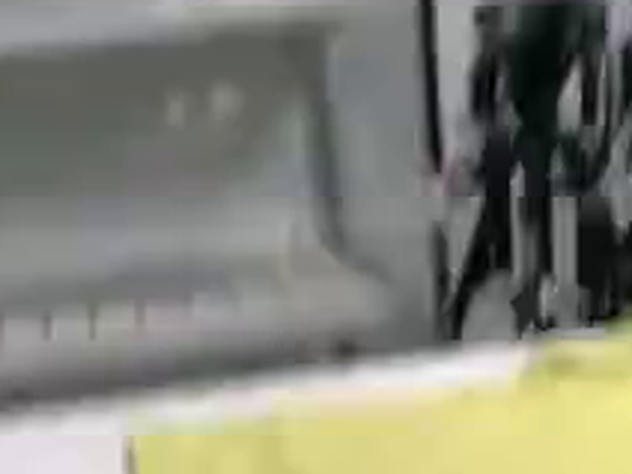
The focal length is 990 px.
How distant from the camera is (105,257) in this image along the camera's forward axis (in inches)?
43.34

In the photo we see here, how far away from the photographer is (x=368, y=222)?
1.175 m

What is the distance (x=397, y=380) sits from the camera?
551 mm

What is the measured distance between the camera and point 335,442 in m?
0.477

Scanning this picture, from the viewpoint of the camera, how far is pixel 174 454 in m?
0.468

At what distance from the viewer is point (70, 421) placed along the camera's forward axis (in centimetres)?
51.0

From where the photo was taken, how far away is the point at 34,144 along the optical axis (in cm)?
121.8
